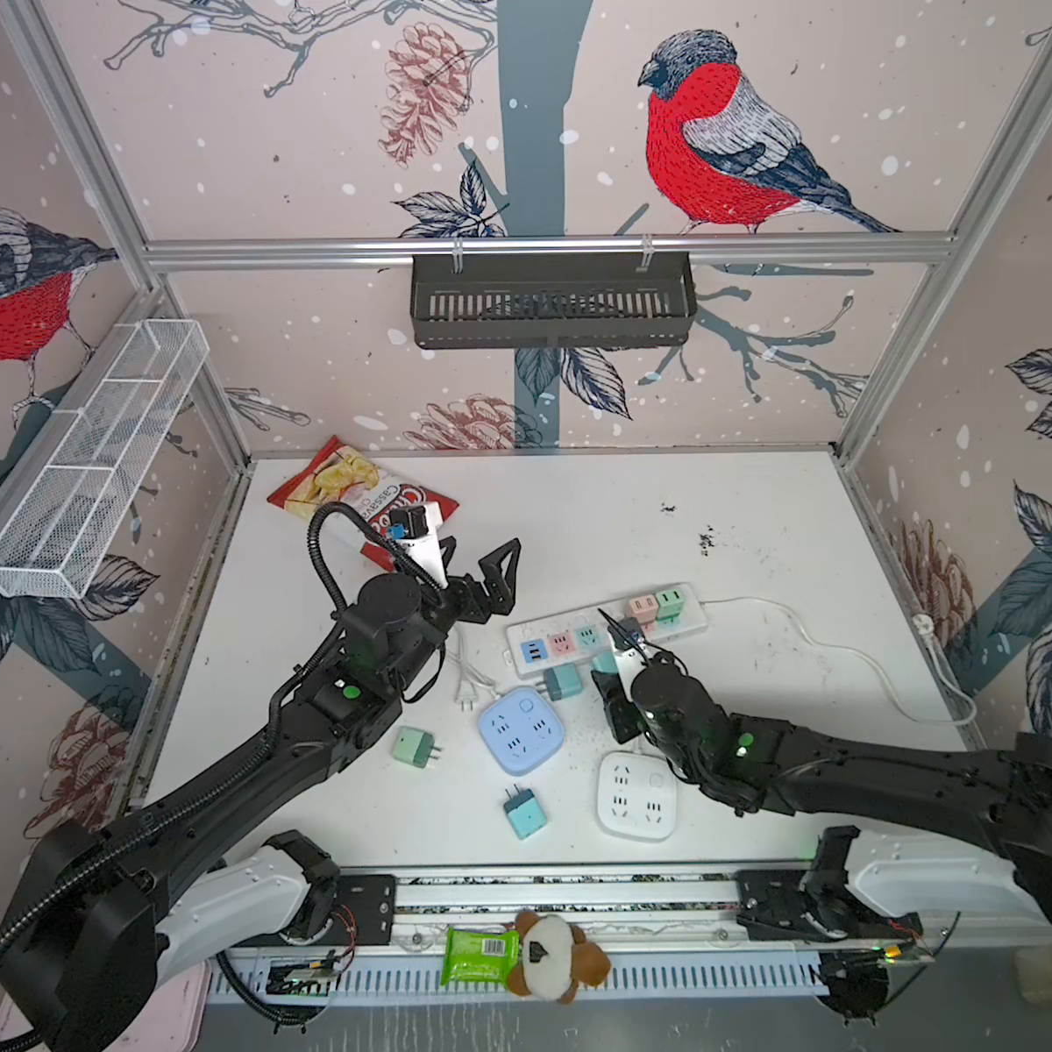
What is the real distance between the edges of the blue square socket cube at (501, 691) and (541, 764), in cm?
11.0
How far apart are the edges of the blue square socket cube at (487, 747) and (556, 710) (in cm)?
10.5
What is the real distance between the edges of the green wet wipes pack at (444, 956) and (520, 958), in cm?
8.5
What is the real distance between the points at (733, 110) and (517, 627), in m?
0.766
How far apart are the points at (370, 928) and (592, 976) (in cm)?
25.4
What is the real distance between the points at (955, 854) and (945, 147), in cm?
86.3
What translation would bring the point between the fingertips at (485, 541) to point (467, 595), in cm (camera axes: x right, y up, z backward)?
-1.5, -5.2, 9.4
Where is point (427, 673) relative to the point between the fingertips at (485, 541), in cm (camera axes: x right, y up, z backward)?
-5.6, -13.1, 10.5
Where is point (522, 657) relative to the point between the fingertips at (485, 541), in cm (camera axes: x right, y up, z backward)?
4.7, -17.9, -16.6
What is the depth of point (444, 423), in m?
1.235
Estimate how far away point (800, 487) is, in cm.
118.9
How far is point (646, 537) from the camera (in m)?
1.127
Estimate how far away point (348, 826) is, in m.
0.820
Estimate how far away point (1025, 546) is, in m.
0.812
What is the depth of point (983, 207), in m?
0.878
